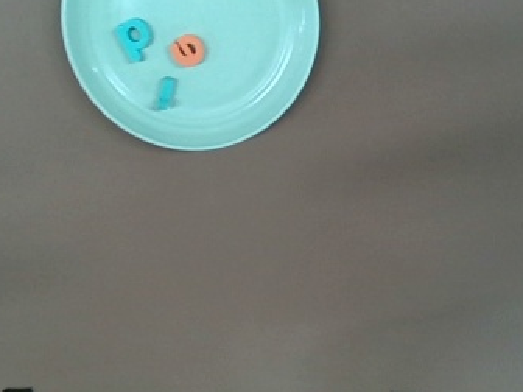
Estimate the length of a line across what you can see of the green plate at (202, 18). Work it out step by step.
Real span ≈ 19.8 cm
Endpoints: (61, 18), (319, 18)
Span in pixels = 319 - 61 = 258 px
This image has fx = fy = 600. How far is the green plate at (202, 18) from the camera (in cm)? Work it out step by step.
Depth = focal length × real span / span in pixels = 600 × 19.8 / 258 = 46.0 cm
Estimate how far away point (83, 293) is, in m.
0.575
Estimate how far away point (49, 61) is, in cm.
49.5
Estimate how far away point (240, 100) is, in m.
0.508
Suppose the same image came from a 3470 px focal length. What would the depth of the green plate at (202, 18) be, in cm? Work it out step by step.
Depth = focal length × real span / span in pixels = 3470 × 19.8 / 258 = 266.3 cm
